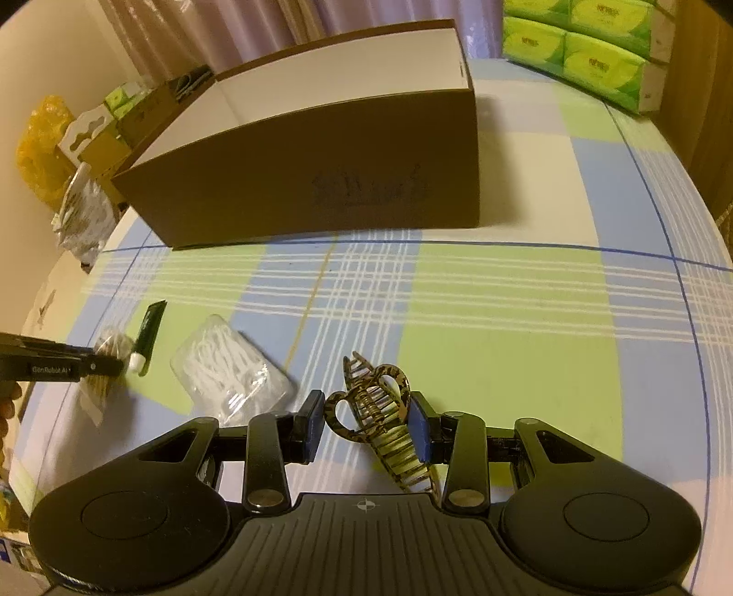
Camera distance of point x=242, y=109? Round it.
42 cm
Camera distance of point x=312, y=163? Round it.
23 cm
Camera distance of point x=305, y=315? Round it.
26 cm
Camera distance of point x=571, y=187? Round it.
26 cm
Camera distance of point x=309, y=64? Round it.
35 cm
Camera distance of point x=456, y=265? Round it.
25 cm
